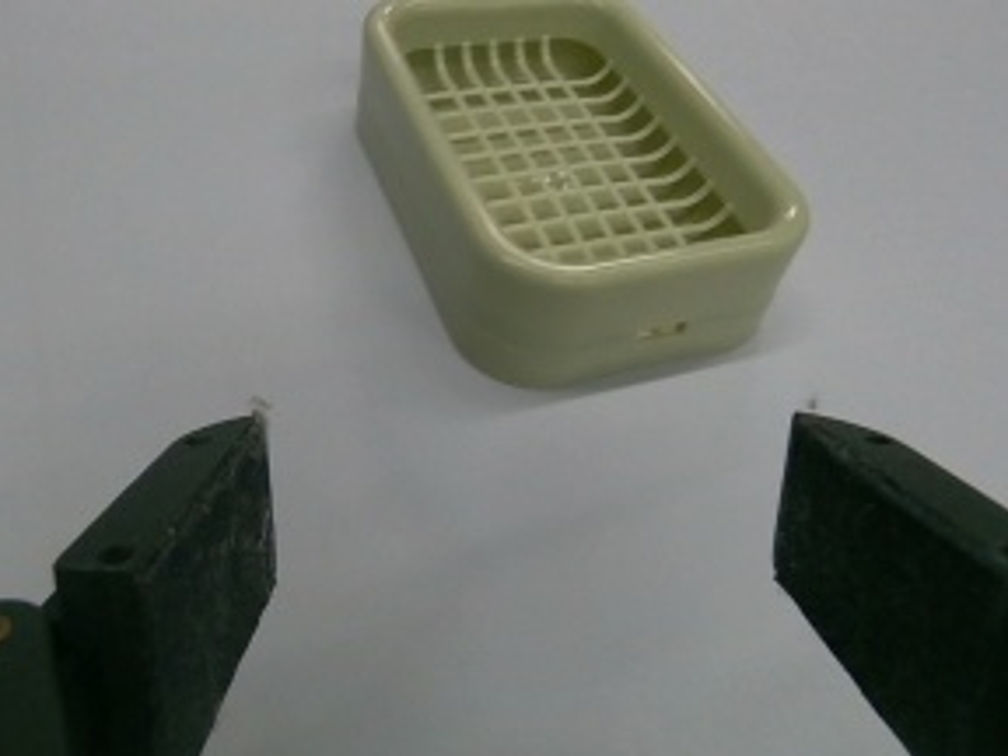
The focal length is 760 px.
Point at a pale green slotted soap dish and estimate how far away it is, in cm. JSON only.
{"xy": [600, 208], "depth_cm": 20.3}
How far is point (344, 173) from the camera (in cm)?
21.8
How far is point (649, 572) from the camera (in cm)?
15.3
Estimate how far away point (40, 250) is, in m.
0.188
